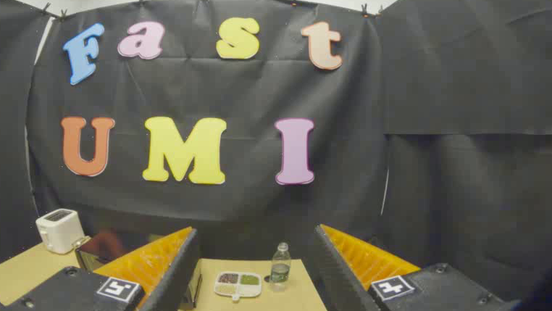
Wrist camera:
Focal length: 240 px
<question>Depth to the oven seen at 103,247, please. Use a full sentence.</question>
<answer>In this image, the depth of the oven seen at 103,247 is roughly 0.497 m.</answer>
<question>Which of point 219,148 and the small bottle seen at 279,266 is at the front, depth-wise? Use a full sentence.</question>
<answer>Looking at point 219,148 and the small bottle seen at 279,266, the camera sits closer to the small bottle seen at 279,266.</answer>
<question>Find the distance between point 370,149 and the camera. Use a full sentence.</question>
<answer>Along the camera's viewing axis, point 370,149 is 0.980 m out.</answer>
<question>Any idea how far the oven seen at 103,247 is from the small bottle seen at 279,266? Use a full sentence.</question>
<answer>The actual distance between the oven seen at 103,247 and the small bottle seen at 279,266 is close to 0.553 m.</answer>
